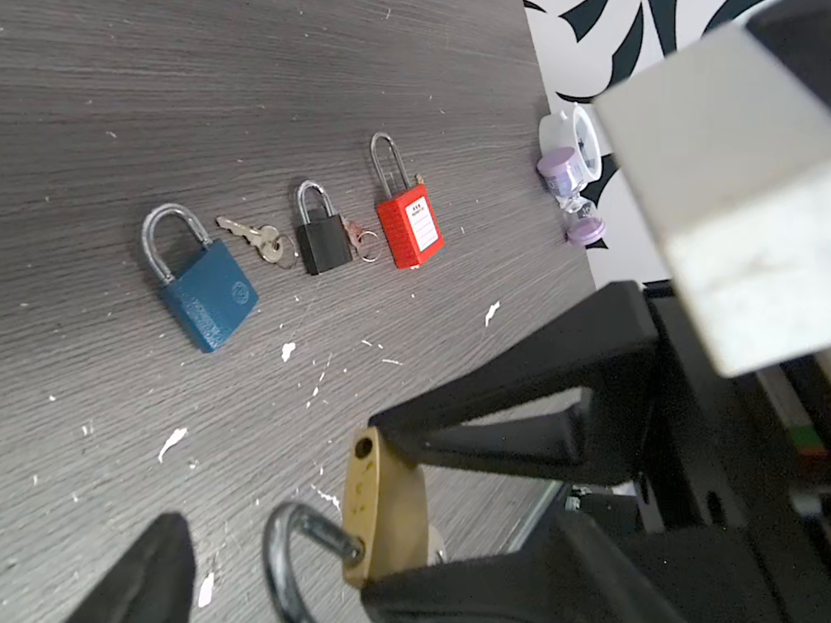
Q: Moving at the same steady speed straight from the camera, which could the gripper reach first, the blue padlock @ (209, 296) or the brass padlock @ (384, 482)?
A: The brass padlock.
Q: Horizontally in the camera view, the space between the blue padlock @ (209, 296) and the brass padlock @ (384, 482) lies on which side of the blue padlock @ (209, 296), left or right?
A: Right.
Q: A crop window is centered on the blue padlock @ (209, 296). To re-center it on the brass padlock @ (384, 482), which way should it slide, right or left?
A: Right.
